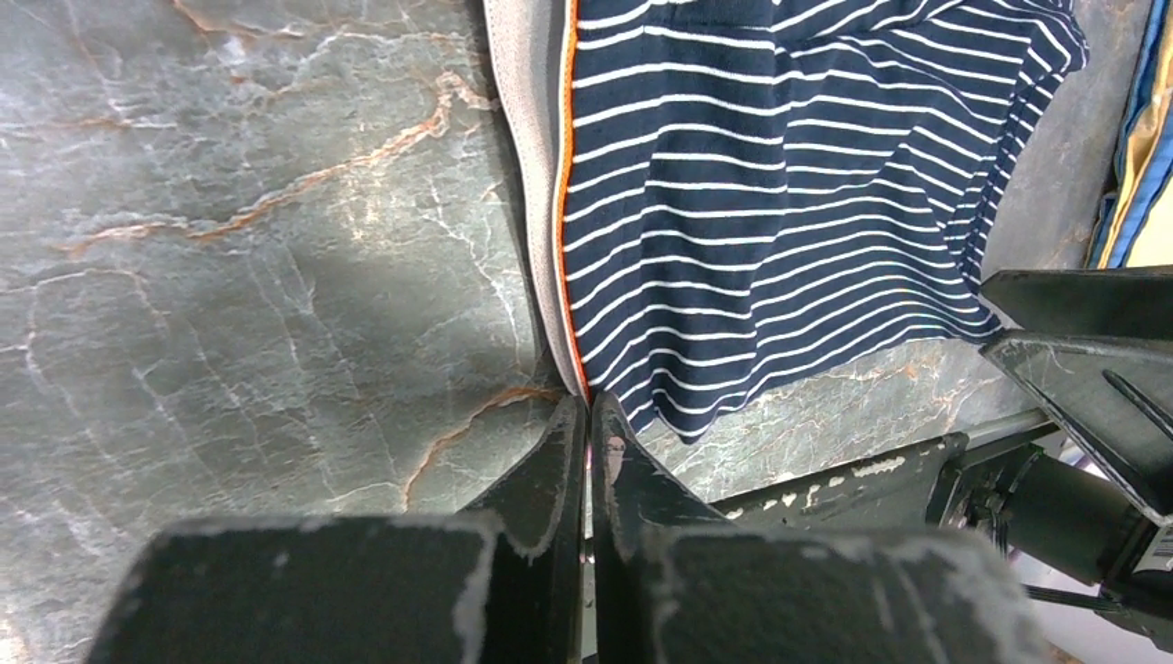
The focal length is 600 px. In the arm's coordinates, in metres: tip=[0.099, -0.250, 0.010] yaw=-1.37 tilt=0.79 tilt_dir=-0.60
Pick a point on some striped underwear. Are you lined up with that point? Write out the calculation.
Striped underwear: pixel (796, 132)
Where the gripper would land if lowered straight down: (581, 404)
Error right in the picture ≈ 0.070 m
Error up in the picture ≈ 0.064 m
Picture right, in the arm's axes = (cos(yaw), sin(yaw)) = (cos(-1.37), sin(-1.37)) = (0.199, -0.980)
Picture up, in the arm's axes = (-sin(yaw), cos(yaw)) = (0.980, 0.199)
Move = error right * picture right + error up * picture up = 0.070 * (0.199, -0.980) + 0.064 * (0.980, 0.199) = (0.077, -0.056) m
New position = tip + move = (0.099, -0.250) + (0.077, -0.056) = (0.176, -0.306) m
Length of the move = sqrt(0.077^2 + (-0.056)^2) = 0.095 m
Lined up (within 0.02 m)? 0.095 >= 0.02, so no
